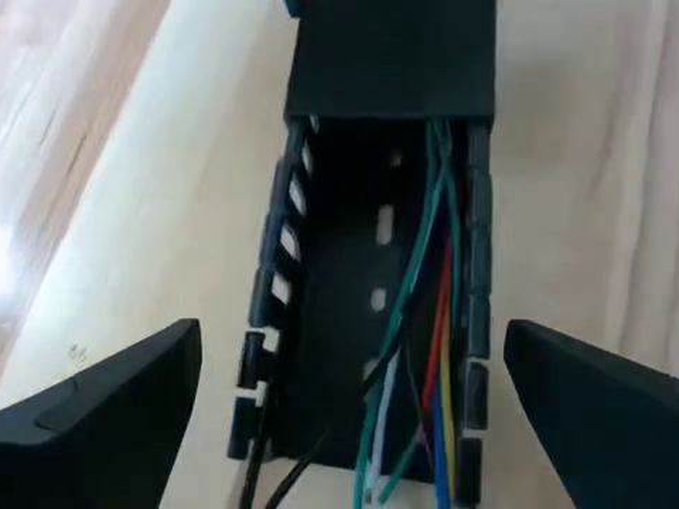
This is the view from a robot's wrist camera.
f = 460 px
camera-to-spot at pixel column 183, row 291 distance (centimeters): 18.5
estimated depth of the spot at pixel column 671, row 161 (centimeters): 18.4
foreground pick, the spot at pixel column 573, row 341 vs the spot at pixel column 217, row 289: spot at pixel column 573, row 341
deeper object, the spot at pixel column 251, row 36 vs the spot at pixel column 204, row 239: spot at pixel column 251, row 36
